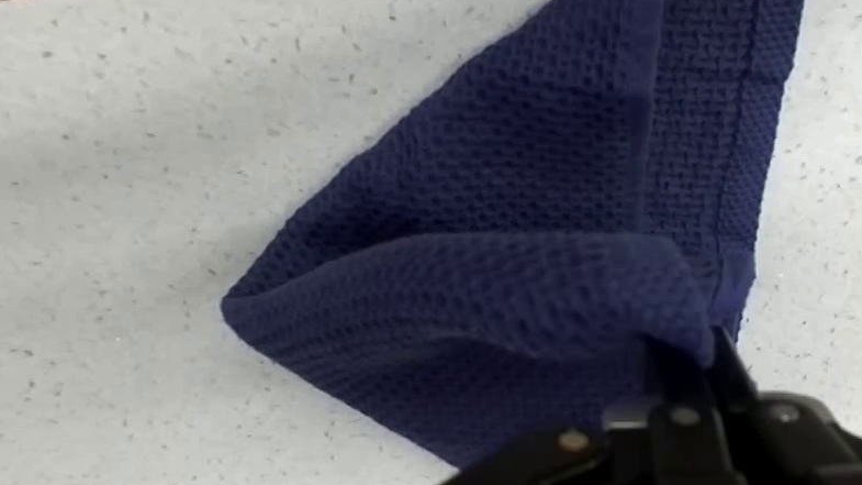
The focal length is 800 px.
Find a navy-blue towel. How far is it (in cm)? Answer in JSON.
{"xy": [474, 208], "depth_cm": 28.3}
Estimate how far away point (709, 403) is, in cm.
13.0
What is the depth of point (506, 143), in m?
0.274
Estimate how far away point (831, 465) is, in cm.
11.0
